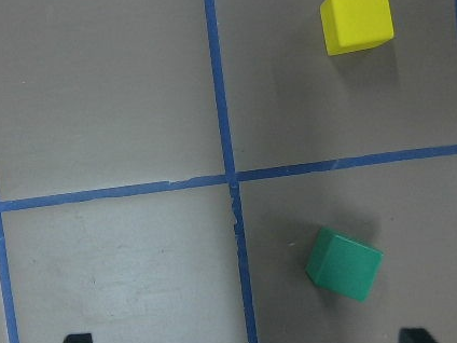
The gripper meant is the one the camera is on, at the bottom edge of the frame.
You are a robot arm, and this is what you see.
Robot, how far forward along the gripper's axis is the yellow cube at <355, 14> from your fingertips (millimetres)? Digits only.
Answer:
305
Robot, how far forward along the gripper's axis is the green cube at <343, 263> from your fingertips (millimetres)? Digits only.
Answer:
287
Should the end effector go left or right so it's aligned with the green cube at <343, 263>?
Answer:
right
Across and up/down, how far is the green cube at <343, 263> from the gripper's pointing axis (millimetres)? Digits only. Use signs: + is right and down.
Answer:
[112, 67]
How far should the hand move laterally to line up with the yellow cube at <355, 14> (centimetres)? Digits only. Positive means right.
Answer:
12.0
